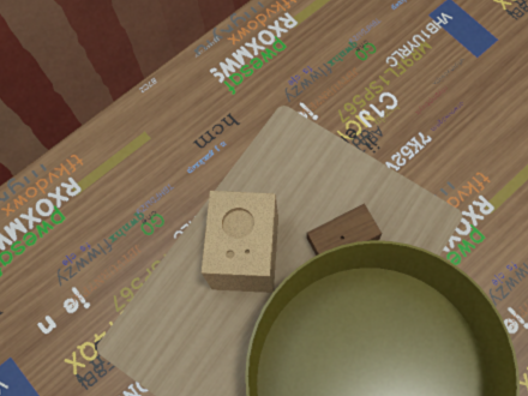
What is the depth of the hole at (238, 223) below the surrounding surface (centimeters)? around 0.8 cm
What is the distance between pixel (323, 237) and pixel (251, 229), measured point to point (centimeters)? around 8.2 cm
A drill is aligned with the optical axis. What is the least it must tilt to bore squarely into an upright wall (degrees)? around 70°
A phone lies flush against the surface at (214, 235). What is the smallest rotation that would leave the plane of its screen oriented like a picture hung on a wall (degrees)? around 90°
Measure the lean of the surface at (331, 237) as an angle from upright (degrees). around 90°
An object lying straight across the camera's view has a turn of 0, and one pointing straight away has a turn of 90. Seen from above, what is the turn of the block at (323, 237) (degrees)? around 26°
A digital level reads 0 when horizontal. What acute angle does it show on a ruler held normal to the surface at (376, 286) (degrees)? around 90°
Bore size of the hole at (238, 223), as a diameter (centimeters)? around 3.1 cm
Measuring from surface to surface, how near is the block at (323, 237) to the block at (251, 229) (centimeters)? around 3.1 cm
